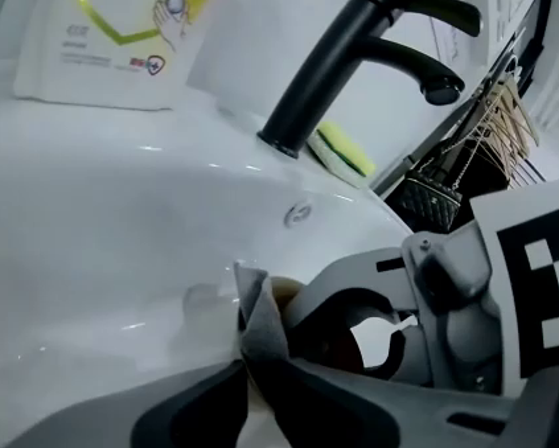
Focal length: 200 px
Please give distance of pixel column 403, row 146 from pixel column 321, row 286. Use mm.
564mm
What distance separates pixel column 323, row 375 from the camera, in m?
0.068m
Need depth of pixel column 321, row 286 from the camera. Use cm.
11.9cm
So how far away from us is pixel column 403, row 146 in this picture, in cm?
50.9cm
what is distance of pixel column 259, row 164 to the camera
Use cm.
13.1cm
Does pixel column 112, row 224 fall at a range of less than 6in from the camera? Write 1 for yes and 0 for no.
1
